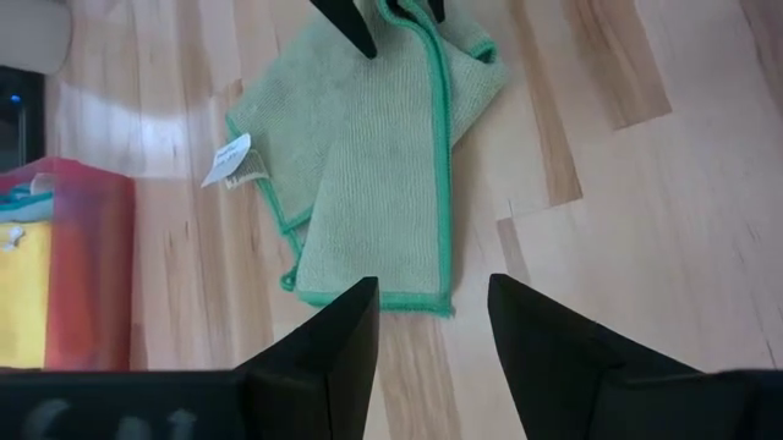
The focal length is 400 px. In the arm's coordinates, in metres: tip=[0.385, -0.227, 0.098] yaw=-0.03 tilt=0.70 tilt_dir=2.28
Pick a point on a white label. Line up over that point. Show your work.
White label: pixel (229, 157)
Where the gripper would land: (519, 288)
Error right in the picture ~ -0.194 m
Error up in the picture ~ 0.093 m
Picture right, in the arm's axes = (cos(yaw), sin(yaw)) = (cos(-0.03), sin(-0.03)) = (1.000, -0.030)
Picture up, in the arm's axes = (-sin(yaw), cos(yaw)) = (0.030, 1.000)
Move = error right * picture right + error up * picture up = -0.194 * (1.000, -0.030) + 0.093 * (0.030, 1.000) = (-0.191, 0.099) m
New position = tip + move = (0.385, -0.227) + (-0.191, 0.099) = (0.194, -0.128) m
Length of the move = sqrt((-0.191)**2 + 0.099**2) = 0.215 m
Lined up before moving (within 0.02 m)? 0.215 >= 0.02, so no
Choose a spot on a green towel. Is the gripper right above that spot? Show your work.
Green towel: pixel (355, 121)
Where the gripper would land: (519, 288)
Error right in the picture ~ -0.082 m
Error up in the picture ~ 0.096 m
Picture right, in the arm's axes = (cos(yaw), sin(yaw)) = (cos(-0.03), sin(-0.03)) = (1.000, -0.030)
Picture up, in the arm's axes = (-sin(yaw), cos(yaw)) = (0.030, 1.000)
Move = error right * picture right + error up * picture up = -0.082 * (1.000, -0.030) + 0.096 * (0.030, 1.000) = (-0.079, 0.098) m
New position = tip + move = (0.385, -0.227) + (-0.079, 0.098) = (0.306, -0.129) m
Length of the move = sqrt((-0.079)**2 + 0.098**2) = 0.126 m
Lined up (within 0.02 m)? 0.126 >= 0.02, so no
